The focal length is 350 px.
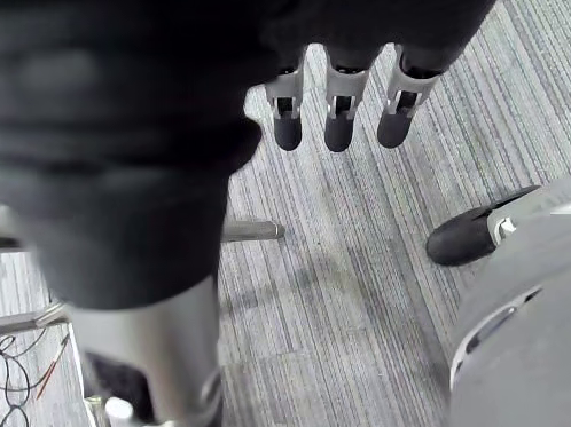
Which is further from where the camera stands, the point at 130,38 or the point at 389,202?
the point at 389,202

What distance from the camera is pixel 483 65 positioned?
0.545 m

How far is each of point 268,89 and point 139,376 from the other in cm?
12.2

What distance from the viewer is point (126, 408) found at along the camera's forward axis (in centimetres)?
8.6

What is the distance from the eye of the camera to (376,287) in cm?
62.2

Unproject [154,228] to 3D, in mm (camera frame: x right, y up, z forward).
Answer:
(-25, -3, 65)

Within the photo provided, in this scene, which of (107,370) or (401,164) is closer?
(107,370)

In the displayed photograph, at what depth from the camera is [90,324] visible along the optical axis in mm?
76

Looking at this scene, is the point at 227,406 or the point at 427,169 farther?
the point at 227,406

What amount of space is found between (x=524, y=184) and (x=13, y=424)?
5.248 feet

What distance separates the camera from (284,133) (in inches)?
7.89

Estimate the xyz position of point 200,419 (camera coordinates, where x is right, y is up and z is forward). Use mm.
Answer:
(-23, -56, 94)

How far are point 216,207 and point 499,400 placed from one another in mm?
140

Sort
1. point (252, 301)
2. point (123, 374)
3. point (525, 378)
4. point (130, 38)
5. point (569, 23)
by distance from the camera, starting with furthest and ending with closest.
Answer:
point (252, 301) → point (569, 23) → point (525, 378) → point (123, 374) → point (130, 38)

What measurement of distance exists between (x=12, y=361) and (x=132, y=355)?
1.406m

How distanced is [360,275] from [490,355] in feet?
1.553

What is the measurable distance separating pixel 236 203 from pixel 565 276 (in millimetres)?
642

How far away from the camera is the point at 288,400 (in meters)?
0.699

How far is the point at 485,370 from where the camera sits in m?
0.157

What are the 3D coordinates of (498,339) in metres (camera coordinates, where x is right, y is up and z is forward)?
(0.104, -0.061, 0.170)

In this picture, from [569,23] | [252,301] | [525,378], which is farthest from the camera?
[252,301]

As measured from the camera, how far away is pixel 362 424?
0.631 m

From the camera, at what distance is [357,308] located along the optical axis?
2.092ft
